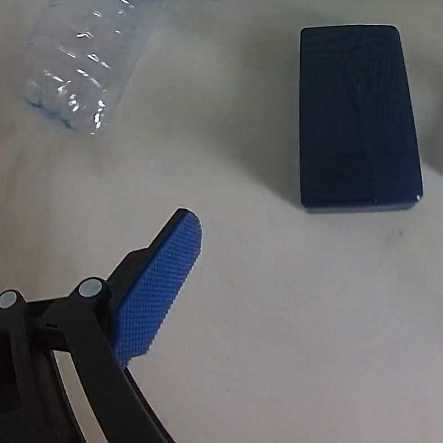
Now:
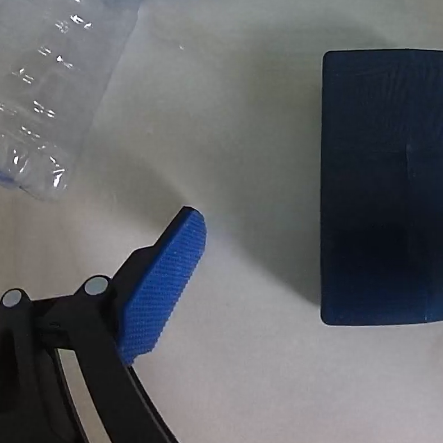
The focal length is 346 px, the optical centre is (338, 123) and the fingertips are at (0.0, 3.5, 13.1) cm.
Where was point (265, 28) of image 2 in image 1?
[257, 15]
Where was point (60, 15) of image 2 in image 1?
[100, 7]
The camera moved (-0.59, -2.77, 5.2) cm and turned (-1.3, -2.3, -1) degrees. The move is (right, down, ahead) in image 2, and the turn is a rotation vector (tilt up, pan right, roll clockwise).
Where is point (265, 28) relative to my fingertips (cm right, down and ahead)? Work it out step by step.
Same point in image 1: (257, 15)
Lens distortion: too large to triangulate
Estimated depth ≈ 13.4 cm
Right of the camera = (x − centre x) × depth / focal length = (265 − 338) × 13.4 / 346 = -2.8 cm
Down from the camera = (y − centre y) × depth / focal length = (28 − 123) × 13.4 / 346 = -3.7 cm
Offset = (right, down, depth) − fingertips = (-2.8, -3.7, 13.4) − (0.0, 3.5, 13.1) = (-2.8, -7.2, 0.3) cm
Between the fingers? no
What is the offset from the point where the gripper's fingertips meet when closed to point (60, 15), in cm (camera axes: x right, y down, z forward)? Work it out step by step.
Same point in image 1: (100, 7)
Lens distortion: too large to triangulate
Estimated depth ≈ 12.3 cm
Right of the camera ≈ -13.7 cm
Down from the camera ≈ -5.3 cm
Offset = (right, down, depth) − fingertips = (-13.7, -5.3, 12.3) − (0.0, 3.5, 13.1) = (-13.7, -8.8, -0.8) cm
Between the fingers? no
